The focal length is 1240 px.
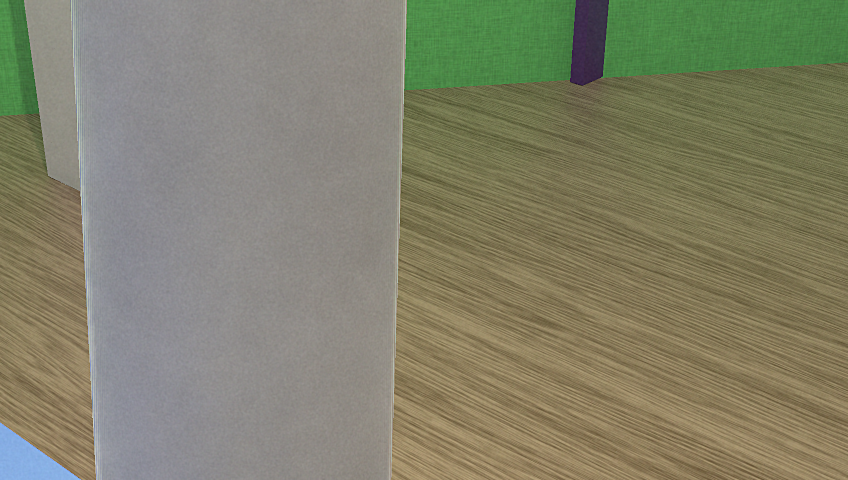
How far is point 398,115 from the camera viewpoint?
0.977 feet

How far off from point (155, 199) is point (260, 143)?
0.028 meters

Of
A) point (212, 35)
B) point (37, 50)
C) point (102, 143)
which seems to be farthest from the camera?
point (37, 50)

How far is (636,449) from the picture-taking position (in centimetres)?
206.9

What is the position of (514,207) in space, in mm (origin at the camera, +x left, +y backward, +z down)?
(-211, -2892, -76)

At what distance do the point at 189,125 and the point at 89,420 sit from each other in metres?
1.954

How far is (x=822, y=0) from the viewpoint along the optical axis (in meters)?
3.734

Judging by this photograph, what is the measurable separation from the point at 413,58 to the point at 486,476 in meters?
1.788

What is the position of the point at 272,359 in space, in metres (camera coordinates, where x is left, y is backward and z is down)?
(0.035, -0.287, 0.028)

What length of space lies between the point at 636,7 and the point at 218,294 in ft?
11.385

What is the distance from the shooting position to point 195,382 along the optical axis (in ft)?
0.944

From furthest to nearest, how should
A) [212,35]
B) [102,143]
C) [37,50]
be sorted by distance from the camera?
[37,50]
[102,143]
[212,35]

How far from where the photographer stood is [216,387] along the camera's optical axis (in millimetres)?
287

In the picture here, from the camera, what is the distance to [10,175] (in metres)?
3.014

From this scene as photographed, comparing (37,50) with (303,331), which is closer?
(303,331)

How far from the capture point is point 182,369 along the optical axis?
28.8 centimetres

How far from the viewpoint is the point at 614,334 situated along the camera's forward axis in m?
2.394

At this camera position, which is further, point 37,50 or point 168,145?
point 37,50

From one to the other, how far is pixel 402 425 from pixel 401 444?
0.177 ft

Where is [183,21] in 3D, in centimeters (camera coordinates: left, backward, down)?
(5.1, -26.1, -4.6)

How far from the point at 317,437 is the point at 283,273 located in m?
0.045

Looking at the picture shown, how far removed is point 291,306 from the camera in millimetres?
284
